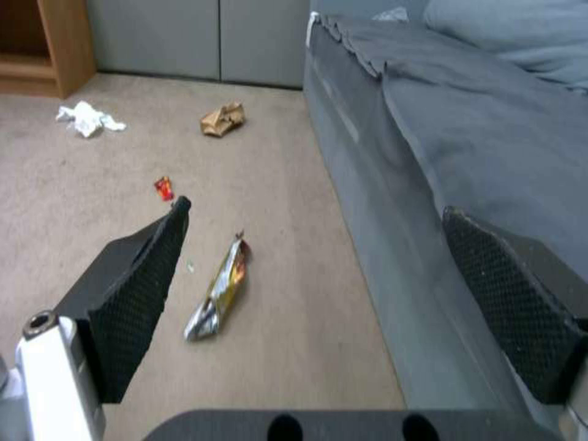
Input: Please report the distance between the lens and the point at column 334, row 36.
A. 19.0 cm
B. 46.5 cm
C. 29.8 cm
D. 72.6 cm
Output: D
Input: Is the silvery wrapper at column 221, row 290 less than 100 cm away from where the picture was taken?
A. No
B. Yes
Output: B
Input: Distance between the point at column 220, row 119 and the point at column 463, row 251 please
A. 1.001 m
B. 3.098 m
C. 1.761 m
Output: A
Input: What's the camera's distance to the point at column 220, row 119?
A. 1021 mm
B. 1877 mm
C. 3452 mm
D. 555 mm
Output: A
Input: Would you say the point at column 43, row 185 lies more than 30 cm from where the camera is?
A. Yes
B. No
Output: A
